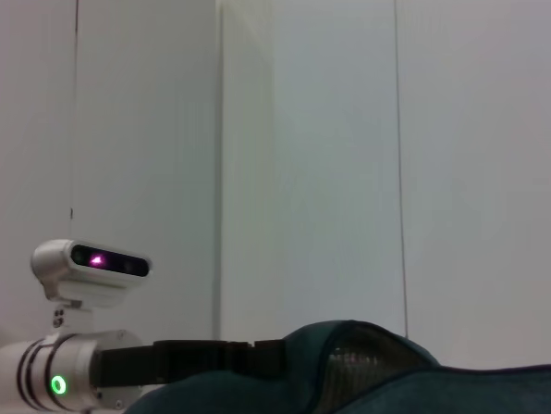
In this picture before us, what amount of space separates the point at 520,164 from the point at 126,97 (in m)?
1.114

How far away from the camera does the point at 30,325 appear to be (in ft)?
4.615

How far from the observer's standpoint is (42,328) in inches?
55.73

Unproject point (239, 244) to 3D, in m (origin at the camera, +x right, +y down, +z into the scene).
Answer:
(-0.090, 0.093, 1.406)

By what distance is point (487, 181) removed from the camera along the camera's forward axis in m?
0.667

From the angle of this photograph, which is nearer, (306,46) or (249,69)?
(306,46)

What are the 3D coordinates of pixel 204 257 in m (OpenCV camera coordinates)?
(-0.195, 0.138, 1.544)

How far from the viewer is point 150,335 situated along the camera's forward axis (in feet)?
4.912

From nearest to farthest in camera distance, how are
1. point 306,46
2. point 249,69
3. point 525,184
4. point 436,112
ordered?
point 525,184 → point 436,112 → point 306,46 → point 249,69

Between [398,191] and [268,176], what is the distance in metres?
0.465

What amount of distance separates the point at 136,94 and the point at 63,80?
18.0 centimetres

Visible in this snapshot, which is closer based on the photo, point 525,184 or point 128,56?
point 525,184

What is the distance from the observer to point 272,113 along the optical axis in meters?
1.210

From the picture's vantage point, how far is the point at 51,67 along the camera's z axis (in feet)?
4.692

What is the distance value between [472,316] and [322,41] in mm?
566

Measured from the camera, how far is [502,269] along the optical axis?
645 mm

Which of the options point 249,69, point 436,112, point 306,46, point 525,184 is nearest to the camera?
point 525,184

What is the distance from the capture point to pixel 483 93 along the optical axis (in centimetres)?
67.5

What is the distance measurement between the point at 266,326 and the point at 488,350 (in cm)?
64.9

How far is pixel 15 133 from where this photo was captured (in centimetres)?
140.1

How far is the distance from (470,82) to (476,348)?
32.4cm

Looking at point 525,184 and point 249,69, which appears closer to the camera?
point 525,184

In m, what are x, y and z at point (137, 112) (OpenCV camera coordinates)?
(-0.366, -0.250, 1.493)
